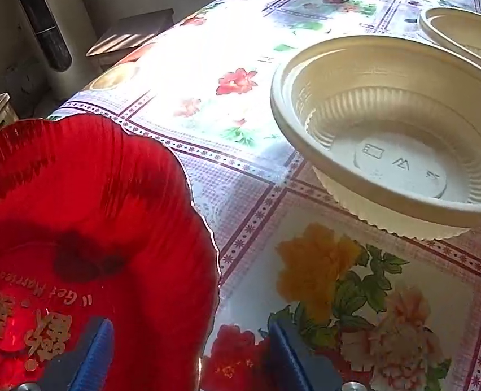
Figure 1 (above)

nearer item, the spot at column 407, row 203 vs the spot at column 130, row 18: spot at column 407, row 203
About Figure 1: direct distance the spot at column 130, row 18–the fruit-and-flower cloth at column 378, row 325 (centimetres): 153
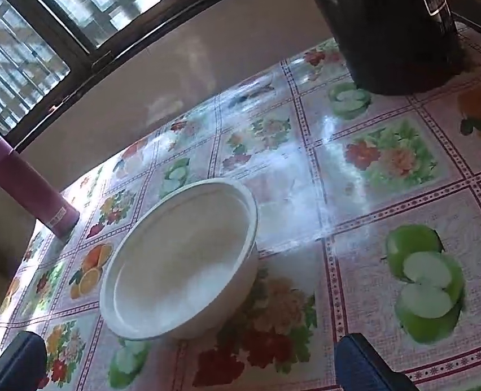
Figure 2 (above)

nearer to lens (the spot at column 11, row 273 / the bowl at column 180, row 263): bowl at column 180, row 263
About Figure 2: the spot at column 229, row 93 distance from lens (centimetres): 57
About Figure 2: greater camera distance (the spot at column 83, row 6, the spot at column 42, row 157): spot at column 42, row 157
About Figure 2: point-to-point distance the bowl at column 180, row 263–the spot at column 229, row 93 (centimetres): 35
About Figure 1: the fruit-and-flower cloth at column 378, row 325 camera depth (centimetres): 13
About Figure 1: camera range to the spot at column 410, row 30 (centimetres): 31
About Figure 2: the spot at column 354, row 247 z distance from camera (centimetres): 24
